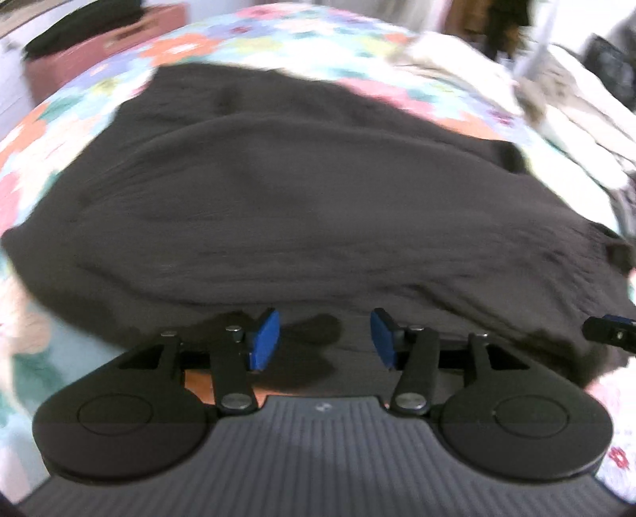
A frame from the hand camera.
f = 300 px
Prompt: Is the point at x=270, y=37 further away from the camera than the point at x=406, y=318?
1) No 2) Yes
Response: 2

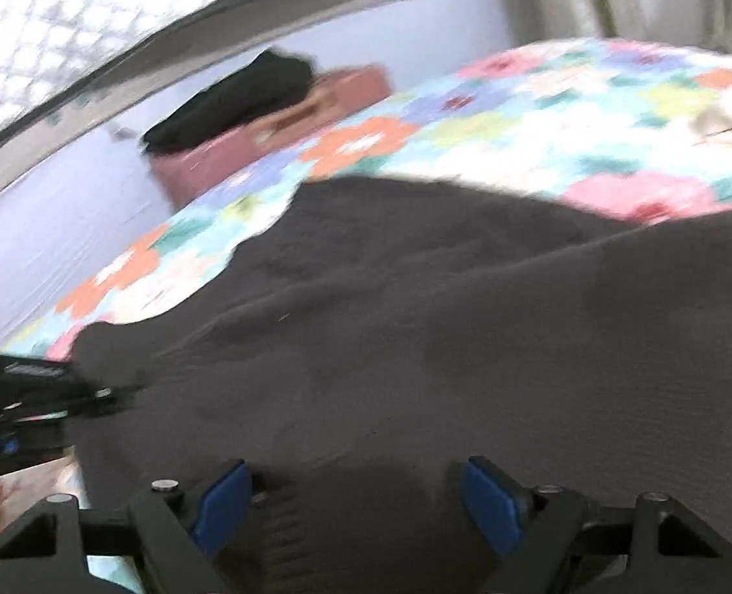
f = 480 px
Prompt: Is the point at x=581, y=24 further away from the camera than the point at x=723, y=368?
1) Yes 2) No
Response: 1

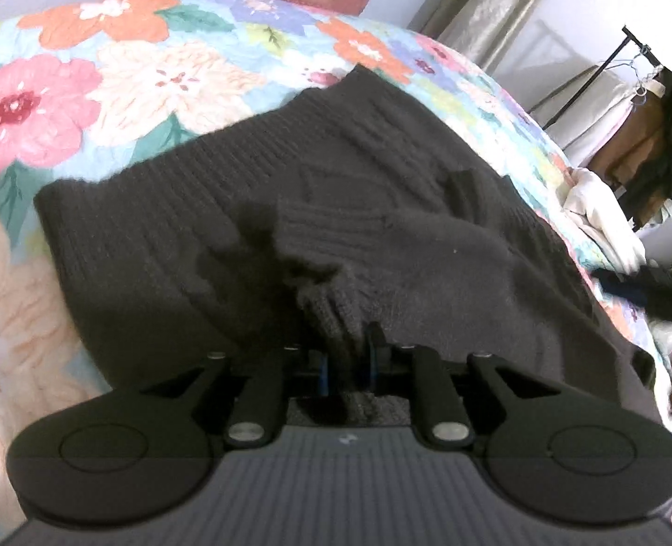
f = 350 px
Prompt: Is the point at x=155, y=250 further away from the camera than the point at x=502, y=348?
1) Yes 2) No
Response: 2

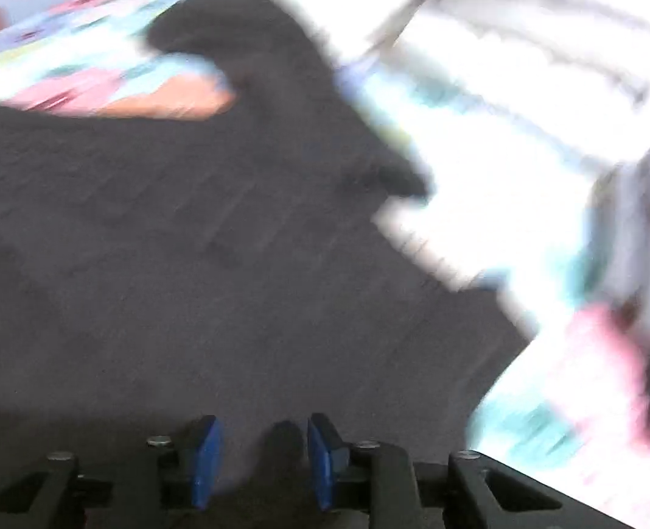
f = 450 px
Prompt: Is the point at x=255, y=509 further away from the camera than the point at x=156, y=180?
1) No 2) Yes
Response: 1

